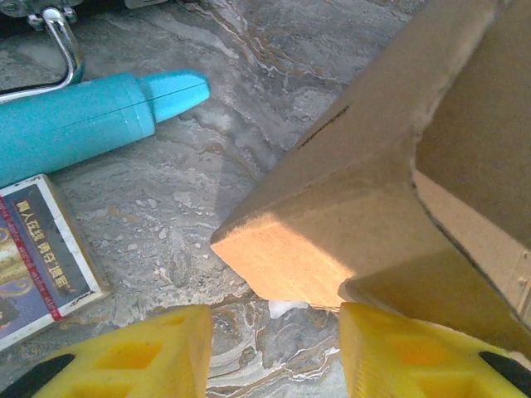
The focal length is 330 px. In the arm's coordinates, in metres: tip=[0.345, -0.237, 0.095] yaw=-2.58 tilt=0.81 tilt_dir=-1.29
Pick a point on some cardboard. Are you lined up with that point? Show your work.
Cardboard: at (336, 228)
Going straight down, the gripper lands at: (231, 315)
Gap right in the picture: about 0.005 m
Gap up in the picture: about 0.021 m
Picture right, in the arm's axes = (cos(yaw), sin(yaw)) = (cos(-2.58), sin(-2.58)) = (-0.846, -0.533)
Picture up, in the arm's axes = (-sin(yaw), cos(yaw)) = (0.533, -0.846)
Move = gap right * picture right + gap up * picture up = 0.005 * (-0.846, -0.533) + 0.021 * (0.533, -0.846) = (0.007, -0.020) m
Target = tip + move = (0.345, -0.237) + (0.007, -0.020) = (0.352, -0.257) m
Distance to move = sqrt(0.007^2 + (-0.020)^2) = 0.021 m
Lined up (within 0.02 m)? 0.021 >= 0.02, so no
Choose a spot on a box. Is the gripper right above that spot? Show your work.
Box: at (48, 277)
Going straight down, the gripper lands at: (231, 315)
Gap right in the picture: about -0.079 m
Gap up in the picture: about 0.015 m
Picture right, in the arm's axes = (cos(yaw), sin(yaw)) = (cos(-2.58), sin(-2.58)) = (-0.846, -0.533)
Picture up, in the arm's axes = (-sin(yaw), cos(yaw)) = (0.533, -0.846)
Move = gap right * picture right + gap up * picture up = -0.079 * (-0.846, -0.533) + 0.015 * (0.533, -0.846) = (0.075, 0.029) m
Target = tip + move = (0.345, -0.237) + (0.075, 0.029) = (0.420, -0.208) m
Distance to move = sqrt(0.075^2 + 0.029^2) = 0.080 m
Lined up (within 0.02 m)? 0.080 >= 0.02, so no
